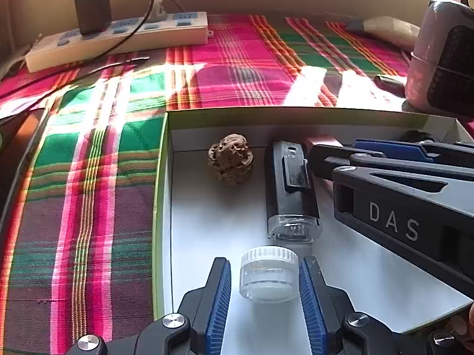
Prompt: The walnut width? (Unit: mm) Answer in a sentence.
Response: I'd estimate 25 mm.

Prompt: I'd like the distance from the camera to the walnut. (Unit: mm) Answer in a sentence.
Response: It's 157 mm away.

